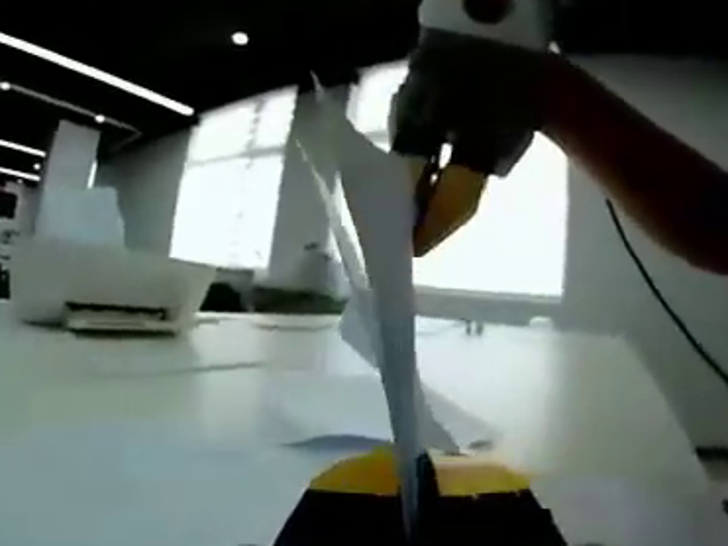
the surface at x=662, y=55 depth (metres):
1.959
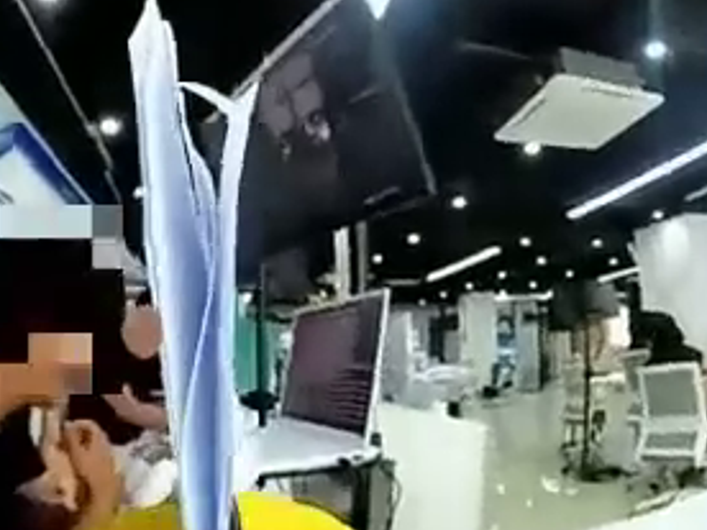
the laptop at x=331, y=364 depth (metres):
0.927
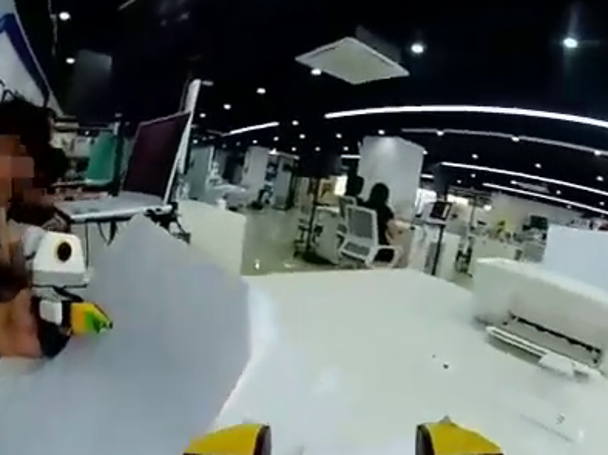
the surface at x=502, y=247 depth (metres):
4.642
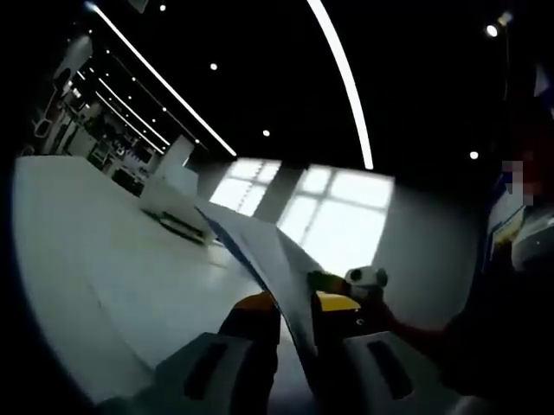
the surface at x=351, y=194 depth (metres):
2.905
